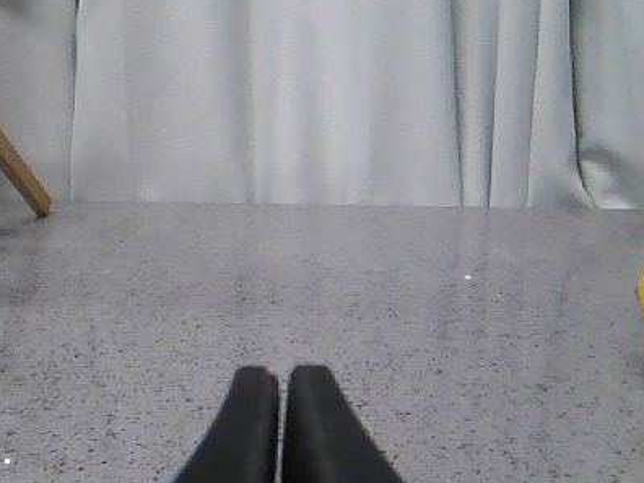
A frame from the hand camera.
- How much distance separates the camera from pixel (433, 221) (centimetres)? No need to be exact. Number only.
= 71
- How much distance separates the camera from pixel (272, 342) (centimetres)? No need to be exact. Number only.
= 46
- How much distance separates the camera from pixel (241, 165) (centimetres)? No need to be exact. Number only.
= 76
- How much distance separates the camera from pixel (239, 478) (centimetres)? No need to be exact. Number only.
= 8
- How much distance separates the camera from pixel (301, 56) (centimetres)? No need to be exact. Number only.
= 73
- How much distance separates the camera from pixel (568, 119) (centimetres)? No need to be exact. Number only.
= 73
